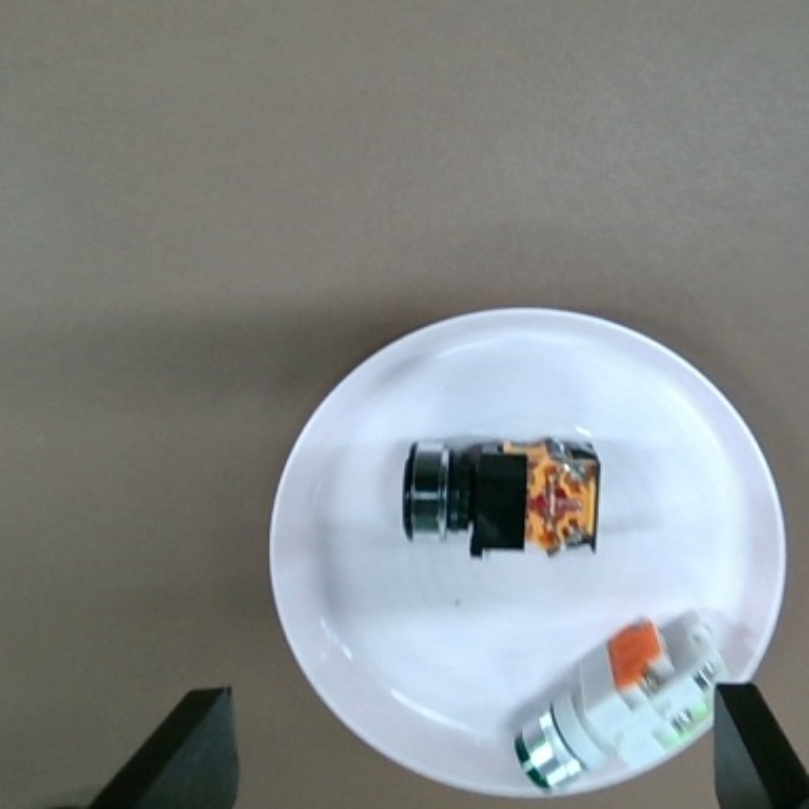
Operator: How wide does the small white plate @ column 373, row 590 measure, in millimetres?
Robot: 186 mm.
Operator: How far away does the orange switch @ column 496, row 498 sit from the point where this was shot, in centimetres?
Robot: 27.5 cm.
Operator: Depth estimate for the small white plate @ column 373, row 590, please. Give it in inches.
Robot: 12.2 in.
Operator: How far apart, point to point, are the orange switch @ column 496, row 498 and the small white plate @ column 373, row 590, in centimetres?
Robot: 7.2 cm.
